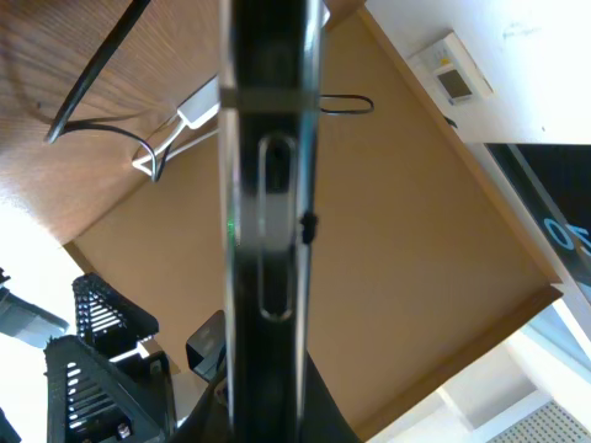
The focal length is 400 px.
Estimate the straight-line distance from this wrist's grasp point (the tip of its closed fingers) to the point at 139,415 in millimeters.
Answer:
167

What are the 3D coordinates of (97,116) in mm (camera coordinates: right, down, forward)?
(-147, -78, 289)

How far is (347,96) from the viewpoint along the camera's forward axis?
874 mm

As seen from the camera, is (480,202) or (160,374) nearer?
(160,374)

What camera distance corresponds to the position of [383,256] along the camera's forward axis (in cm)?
94.1

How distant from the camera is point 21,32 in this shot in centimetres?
15.0

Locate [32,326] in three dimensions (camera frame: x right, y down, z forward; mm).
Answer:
(-429, 172, 627)

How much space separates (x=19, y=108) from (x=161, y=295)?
30.92 inches

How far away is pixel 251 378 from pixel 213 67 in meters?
0.392

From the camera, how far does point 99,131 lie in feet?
1.042

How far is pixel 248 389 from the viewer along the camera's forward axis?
61 millimetres

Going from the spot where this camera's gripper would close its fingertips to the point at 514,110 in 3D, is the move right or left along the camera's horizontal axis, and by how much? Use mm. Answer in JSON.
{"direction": "right", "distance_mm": 354}

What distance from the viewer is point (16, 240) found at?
0.448 m

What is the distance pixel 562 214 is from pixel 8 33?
3.225 feet

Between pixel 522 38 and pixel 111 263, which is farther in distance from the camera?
pixel 111 263

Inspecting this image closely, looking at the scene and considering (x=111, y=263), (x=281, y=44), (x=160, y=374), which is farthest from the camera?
(x=111, y=263)

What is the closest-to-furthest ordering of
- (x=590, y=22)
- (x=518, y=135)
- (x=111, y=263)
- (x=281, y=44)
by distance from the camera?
(x=281, y=44), (x=590, y=22), (x=518, y=135), (x=111, y=263)

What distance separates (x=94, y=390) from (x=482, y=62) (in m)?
0.665

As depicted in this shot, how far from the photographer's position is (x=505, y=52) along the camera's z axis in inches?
22.26

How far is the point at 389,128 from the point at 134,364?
0.743 m

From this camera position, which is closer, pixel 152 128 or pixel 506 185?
pixel 152 128

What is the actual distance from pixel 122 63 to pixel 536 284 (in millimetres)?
1045

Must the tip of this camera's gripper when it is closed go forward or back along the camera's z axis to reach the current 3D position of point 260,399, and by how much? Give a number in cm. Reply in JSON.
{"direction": "back", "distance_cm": 3.4}

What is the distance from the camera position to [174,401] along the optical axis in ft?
0.847

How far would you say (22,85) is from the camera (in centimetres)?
18.2

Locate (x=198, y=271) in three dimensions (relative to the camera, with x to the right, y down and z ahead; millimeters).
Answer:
(-226, 116, 921)

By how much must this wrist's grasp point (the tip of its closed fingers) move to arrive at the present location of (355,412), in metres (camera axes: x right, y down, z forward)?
(0.154, 0.446, 0.909)
